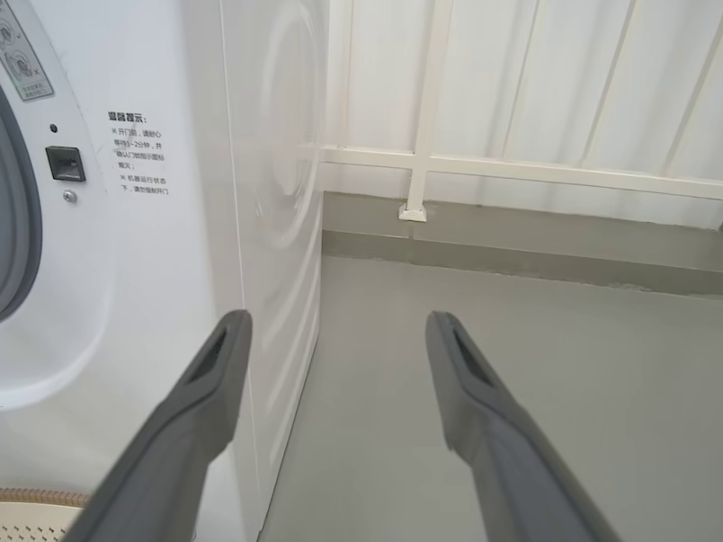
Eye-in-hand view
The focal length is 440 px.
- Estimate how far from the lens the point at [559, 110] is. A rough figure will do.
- Looks like 125 cm.
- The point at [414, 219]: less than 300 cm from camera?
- yep
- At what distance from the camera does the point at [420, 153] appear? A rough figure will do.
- 123 cm, roughly.
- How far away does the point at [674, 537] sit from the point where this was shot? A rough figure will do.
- Roughly 60 cm.
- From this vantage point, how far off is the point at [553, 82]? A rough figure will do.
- Somewhere near 122 cm.
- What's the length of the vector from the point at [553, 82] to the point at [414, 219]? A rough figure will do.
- Around 51 cm.
